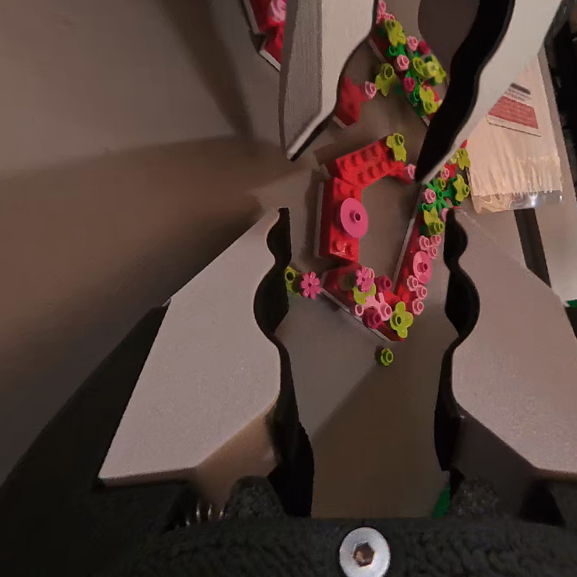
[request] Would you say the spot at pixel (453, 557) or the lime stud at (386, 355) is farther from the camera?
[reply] lime stud at (386, 355)
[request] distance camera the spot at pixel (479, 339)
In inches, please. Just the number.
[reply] 3.2
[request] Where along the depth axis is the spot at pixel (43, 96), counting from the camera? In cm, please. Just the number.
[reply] 12.2
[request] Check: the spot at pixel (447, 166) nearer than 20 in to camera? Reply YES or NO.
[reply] YES
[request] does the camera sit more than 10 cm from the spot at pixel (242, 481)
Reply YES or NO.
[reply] NO
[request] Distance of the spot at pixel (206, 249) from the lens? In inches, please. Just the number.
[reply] 5.8
